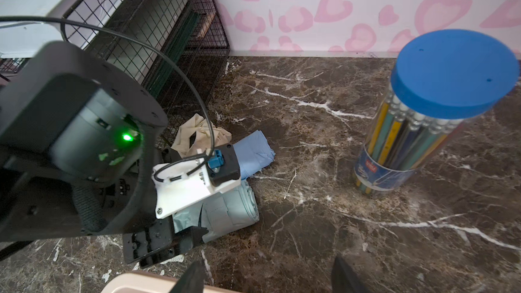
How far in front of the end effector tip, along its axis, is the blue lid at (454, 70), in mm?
87 millimeters

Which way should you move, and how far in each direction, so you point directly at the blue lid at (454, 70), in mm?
Right by 130 millimeters, up by 76 millimeters

